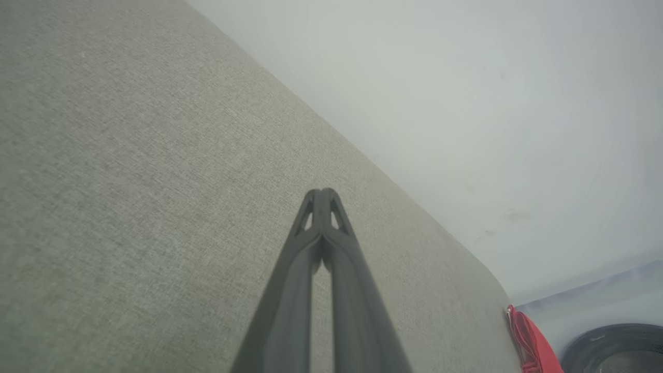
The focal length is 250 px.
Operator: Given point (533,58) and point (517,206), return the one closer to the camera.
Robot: Going with point (533,58).
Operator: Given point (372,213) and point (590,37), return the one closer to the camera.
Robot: Going with point (372,213).
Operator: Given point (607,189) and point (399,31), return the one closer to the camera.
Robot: Going with point (399,31).
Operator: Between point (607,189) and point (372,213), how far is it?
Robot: The distance is about 81.4 centimetres.
